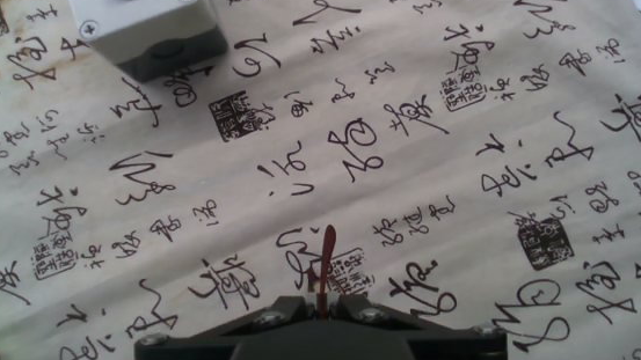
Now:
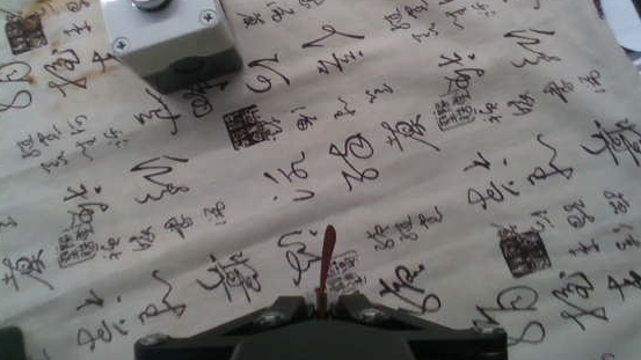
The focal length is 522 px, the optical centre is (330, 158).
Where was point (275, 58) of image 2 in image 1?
[263, 38]
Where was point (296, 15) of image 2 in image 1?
out of view
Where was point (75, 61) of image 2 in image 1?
[42, 50]
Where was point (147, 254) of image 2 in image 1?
[133, 261]
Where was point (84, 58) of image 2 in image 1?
[51, 46]
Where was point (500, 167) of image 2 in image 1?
[515, 149]
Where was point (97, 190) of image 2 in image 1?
[74, 192]
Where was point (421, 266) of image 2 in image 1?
[434, 262]
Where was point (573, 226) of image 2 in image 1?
[595, 211]
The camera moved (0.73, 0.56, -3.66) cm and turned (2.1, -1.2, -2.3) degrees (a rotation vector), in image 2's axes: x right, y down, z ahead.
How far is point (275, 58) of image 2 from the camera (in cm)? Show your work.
Match in image 1: (263, 38)
Lens distortion: small
Without the rotation = (263, 38) rotated by (-2.1, 1.2, 2.3) degrees = (279, 56)
Shift in x = 279 - 275 = 4 px, too small to triangulate
Estimated depth ≈ 42.6 cm
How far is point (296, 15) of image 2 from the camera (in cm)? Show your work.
Match in image 1: out of view, so can't triangulate
Estimated depth ≈ 43.3 cm
